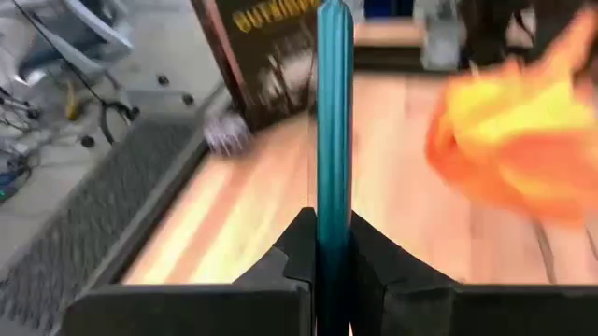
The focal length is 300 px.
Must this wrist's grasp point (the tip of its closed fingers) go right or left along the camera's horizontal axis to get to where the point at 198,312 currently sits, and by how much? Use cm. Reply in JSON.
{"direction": "left", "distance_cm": 2.2}

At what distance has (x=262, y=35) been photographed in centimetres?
35.7

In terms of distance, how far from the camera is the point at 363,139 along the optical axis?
42.0cm

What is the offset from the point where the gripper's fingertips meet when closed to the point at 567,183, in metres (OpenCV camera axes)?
(0.157, -0.011, 0.079)

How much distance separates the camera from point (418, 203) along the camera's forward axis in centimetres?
34.1

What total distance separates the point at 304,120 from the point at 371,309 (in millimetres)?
418

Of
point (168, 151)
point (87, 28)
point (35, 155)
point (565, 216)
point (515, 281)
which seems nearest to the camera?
point (565, 216)

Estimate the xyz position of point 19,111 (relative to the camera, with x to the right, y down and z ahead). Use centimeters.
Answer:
(-201.0, -42.6, 213.3)

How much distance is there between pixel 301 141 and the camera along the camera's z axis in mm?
441

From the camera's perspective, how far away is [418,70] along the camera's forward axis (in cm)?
47.5

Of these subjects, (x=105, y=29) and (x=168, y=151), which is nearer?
(x=168, y=151)

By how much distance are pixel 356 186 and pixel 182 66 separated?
2.137 meters

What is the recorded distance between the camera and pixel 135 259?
0.369 metres

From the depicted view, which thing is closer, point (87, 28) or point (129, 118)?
point (87, 28)

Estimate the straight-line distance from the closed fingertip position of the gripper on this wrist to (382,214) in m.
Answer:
0.248

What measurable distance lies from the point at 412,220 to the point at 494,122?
16.1 centimetres

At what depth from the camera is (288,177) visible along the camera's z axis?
0.403 m

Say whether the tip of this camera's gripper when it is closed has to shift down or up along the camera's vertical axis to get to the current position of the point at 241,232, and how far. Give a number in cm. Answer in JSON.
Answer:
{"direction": "down", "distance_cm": 5.5}

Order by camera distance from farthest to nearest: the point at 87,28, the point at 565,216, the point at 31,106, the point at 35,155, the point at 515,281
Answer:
the point at 31,106 > the point at 35,155 > the point at 87,28 > the point at 515,281 > the point at 565,216

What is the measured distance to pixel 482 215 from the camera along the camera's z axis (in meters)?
0.319

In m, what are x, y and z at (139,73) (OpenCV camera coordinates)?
(-1.196, -0.725, 2.218)

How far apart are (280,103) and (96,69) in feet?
4.494

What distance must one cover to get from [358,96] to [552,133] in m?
0.318

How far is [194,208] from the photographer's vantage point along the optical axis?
0.401m

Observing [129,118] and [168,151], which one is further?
[129,118]

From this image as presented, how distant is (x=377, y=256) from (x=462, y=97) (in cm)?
19.0

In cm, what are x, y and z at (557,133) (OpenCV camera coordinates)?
(15.5, -2.3, 18.1)
